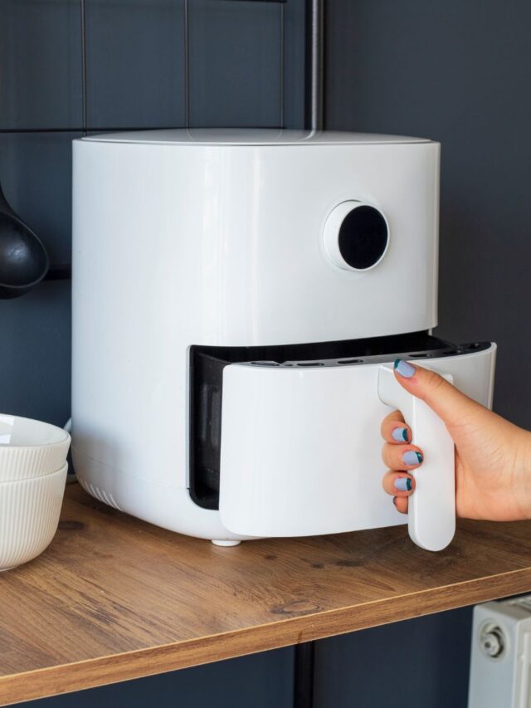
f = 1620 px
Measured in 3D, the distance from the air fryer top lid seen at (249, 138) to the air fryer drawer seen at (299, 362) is 17.2 cm.
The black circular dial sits 117.0 cm from the camera.
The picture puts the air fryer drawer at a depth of 115.5 cm.
